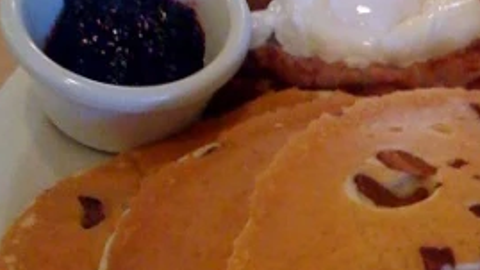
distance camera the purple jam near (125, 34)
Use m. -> 0.516
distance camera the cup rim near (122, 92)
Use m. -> 0.495
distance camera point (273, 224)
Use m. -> 0.456
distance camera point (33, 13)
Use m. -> 0.512
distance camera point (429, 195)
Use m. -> 0.465
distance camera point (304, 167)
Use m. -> 0.470
